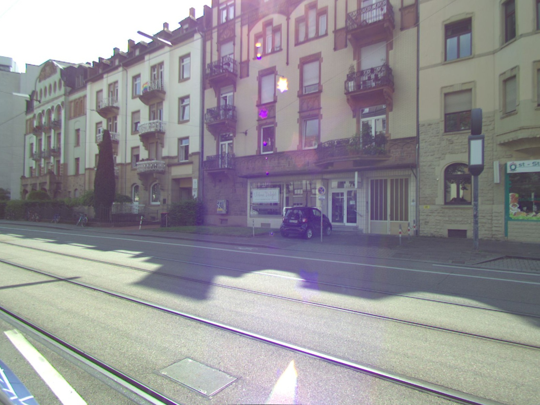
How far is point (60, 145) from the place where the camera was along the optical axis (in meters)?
42.3

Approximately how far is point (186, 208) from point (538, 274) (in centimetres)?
2107

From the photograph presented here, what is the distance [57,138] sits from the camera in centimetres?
4349

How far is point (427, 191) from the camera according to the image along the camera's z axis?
17246mm

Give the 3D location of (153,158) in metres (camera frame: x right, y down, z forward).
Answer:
(-10.86, -4.00, 31.09)

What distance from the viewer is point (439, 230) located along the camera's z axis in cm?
1681

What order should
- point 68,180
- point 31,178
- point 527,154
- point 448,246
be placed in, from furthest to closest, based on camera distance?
point 31,178 → point 68,180 → point 527,154 → point 448,246

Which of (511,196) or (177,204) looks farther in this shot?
(177,204)

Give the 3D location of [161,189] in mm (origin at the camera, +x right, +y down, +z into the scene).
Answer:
(-9560, -1128, 29588)

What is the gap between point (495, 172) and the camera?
15.4m

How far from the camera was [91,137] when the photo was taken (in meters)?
38.5

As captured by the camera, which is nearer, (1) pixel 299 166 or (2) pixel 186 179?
(1) pixel 299 166

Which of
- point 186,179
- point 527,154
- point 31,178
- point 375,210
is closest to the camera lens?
point 527,154

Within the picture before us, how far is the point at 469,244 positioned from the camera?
567 inches

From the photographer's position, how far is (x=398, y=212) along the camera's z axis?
60.5 feet

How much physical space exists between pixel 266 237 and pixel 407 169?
8.20 metres

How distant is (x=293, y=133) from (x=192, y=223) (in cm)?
1017

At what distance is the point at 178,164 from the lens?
95.9ft

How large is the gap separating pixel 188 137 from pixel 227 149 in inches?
179

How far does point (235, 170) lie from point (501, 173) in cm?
1628

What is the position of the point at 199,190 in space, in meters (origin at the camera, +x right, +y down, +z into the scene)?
(-5.73, -0.96, 27.21)

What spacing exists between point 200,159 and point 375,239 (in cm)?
1591

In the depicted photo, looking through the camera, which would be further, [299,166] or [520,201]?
[299,166]
